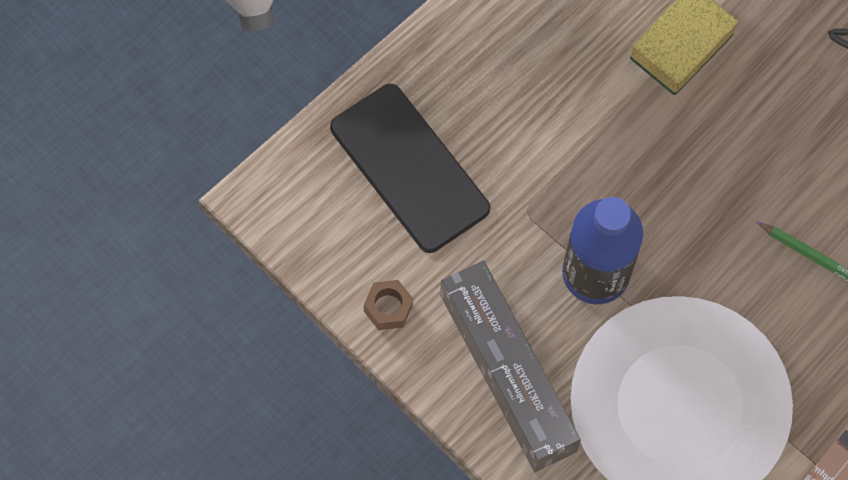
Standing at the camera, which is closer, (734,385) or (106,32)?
(734,385)

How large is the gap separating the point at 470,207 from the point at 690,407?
0.268 m

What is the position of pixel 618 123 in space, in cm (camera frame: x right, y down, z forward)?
(17.9, -10.7, 247.0)

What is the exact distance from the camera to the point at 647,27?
2.508 meters

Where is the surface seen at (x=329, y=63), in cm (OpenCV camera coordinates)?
(-11.9, -22.3, 339.2)

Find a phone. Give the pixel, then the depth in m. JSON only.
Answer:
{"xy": [410, 168], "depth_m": 2.442}

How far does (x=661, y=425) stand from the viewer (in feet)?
7.770

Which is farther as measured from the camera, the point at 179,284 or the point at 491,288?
the point at 179,284

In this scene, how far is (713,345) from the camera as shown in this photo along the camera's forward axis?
2.392 metres

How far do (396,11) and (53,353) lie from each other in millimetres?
618

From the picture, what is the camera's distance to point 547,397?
233.8 cm

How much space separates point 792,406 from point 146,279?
3.729 ft

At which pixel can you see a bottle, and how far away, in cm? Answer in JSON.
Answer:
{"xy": [602, 250], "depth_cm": 230.2}

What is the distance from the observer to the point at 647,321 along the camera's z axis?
2393 millimetres

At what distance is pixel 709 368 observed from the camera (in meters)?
2.388

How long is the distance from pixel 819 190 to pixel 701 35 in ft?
0.585

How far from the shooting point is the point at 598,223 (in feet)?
7.474

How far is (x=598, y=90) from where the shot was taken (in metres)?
2.484
